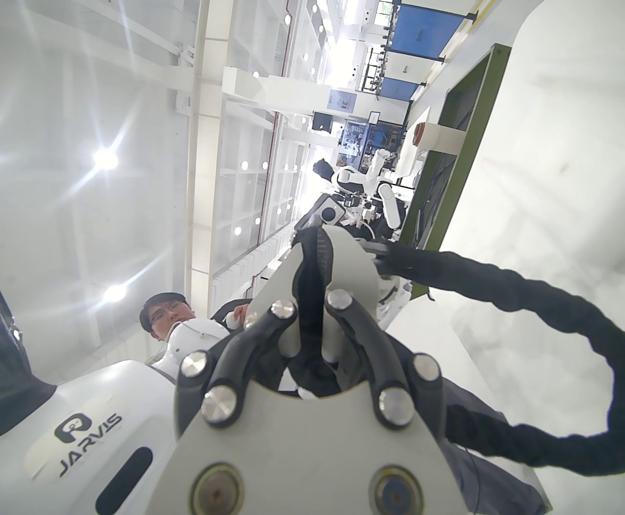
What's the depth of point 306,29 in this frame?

543.7 centimeters from the camera.

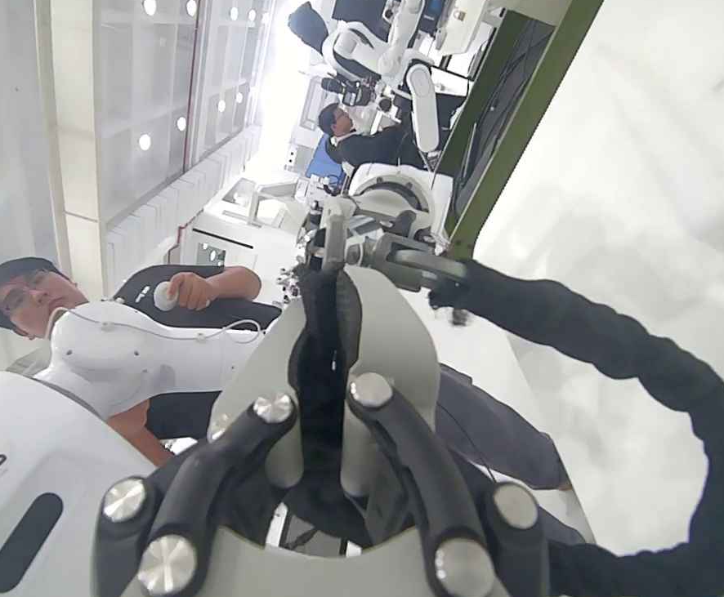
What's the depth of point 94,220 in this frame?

426.0 centimeters from the camera.

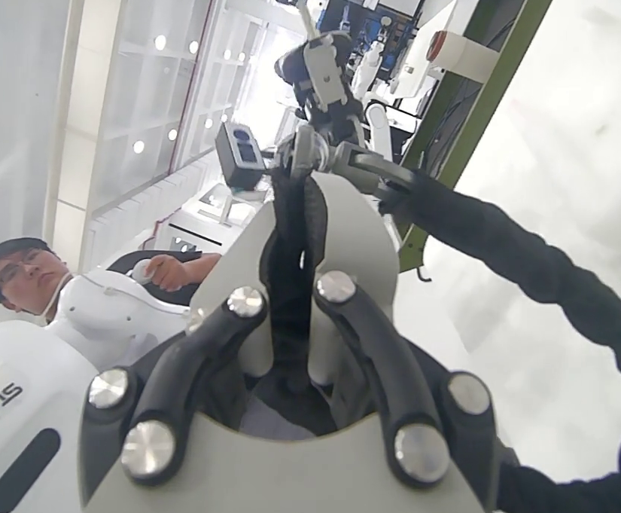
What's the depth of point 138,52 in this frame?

454.2 centimeters from the camera.

